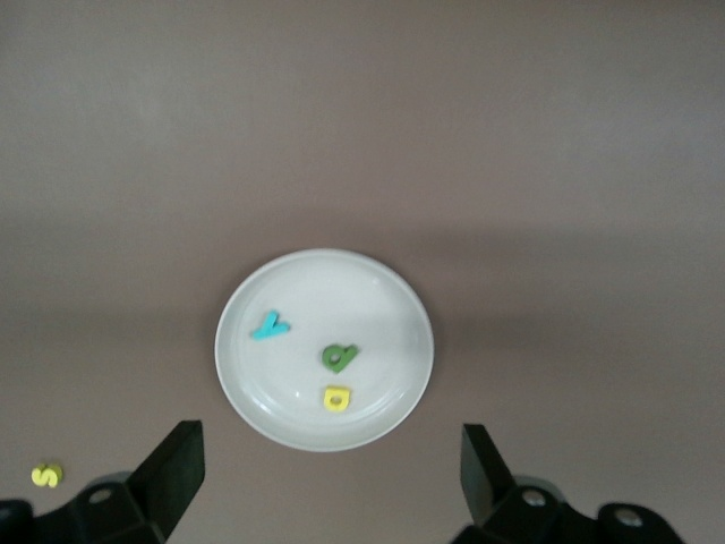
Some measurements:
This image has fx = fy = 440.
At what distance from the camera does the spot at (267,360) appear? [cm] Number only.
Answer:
42.0
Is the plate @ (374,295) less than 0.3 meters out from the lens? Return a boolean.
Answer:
False
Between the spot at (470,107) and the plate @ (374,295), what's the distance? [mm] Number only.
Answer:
185
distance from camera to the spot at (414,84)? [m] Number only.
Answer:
0.370
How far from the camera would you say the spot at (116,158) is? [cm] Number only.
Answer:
37.3
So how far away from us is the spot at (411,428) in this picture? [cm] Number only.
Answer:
45.1
